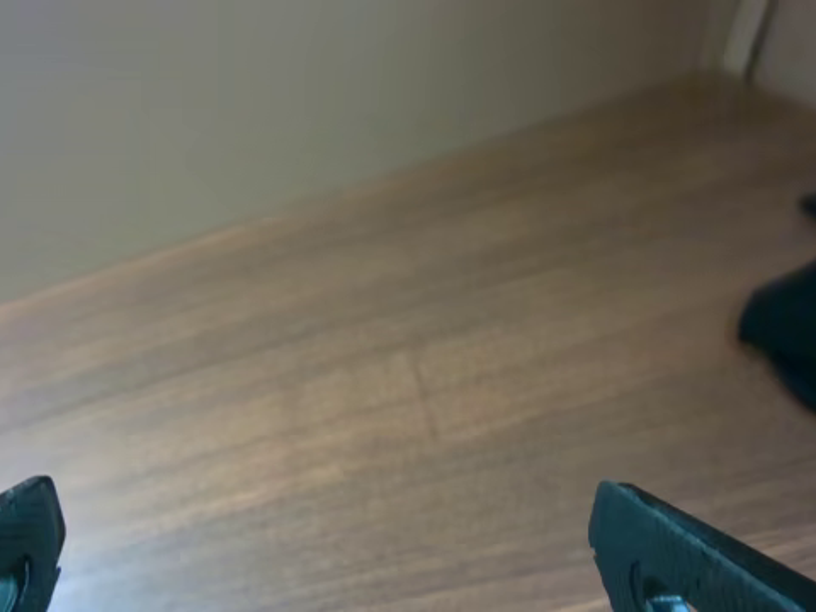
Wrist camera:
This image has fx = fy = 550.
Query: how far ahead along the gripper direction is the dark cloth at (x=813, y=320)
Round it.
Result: 27 centimeters forward.
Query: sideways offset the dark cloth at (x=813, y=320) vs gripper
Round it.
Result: Probably 33 centimeters to the right.
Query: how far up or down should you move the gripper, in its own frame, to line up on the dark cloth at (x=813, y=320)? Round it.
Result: Move 10 centimeters down.
